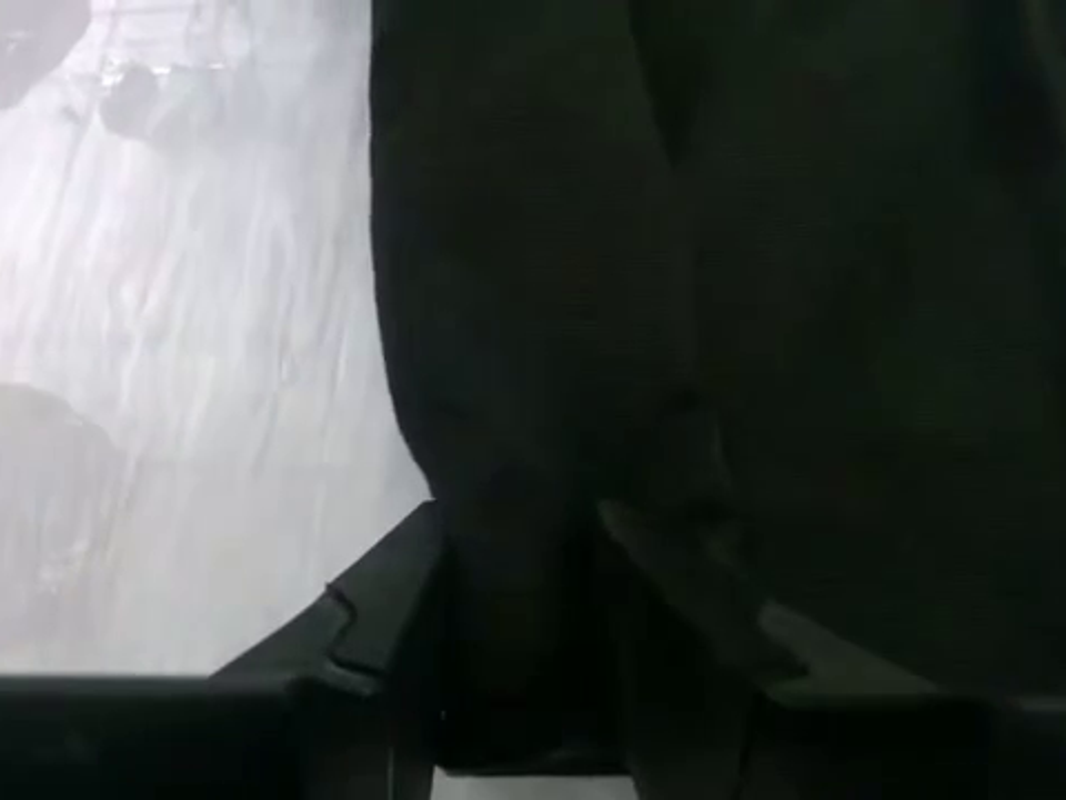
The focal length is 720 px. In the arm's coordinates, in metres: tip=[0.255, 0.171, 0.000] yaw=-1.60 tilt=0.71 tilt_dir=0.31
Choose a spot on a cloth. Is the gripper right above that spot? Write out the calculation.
Cloth: pixel (520, 554)
Where the gripper would land: (527, 525)
Gap right in the image ≈ -0.001 m
Gap up in the image ≈ -0.005 m
Image right, in the arm's axes = (cos(yaw), sin(yaw)) = (cos(-1.60), sin(-1.60)) = (-0.029, -1.000)
Image up, in the arm's axes = (-sin(yaw), cos(yaw)) = (1.000, -0.029)
Move = gap right × image right + gap up × image up = -0.001 × (-0.029, -1.000) + (-0.005) × (1.000, -0.029) = (-0.005, 0.001) m
New position = tip + move = (0.255, 0.171) + (-0.005, 0.001) = (0.250, 0.172) m
Distance to move = √((-0.005)² + 0.001²) = 0.005 m
Lined up (within 0.02 m)? 0.005 < 0.02, so yes
